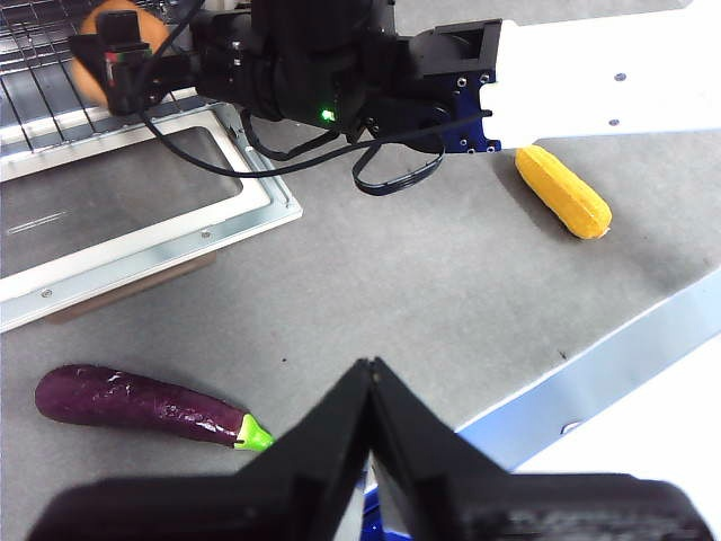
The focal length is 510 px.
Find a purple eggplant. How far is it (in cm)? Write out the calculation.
Location: (135, 402)
Edge pixels: (152, 429), (159, 381)
Size in the image = sqrt((159 - 152)**2 + (429 - 381)**2) = 49 px
True size ~ 3.4 cm
Distance = focal length * true size / size in the image = 510 * 3.4 / 49 = 35.4 cm
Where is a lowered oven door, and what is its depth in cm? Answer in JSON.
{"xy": [135, 213], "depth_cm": 47.2}
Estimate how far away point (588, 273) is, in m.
0.556
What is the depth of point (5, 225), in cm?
44.1
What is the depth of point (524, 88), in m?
0.288
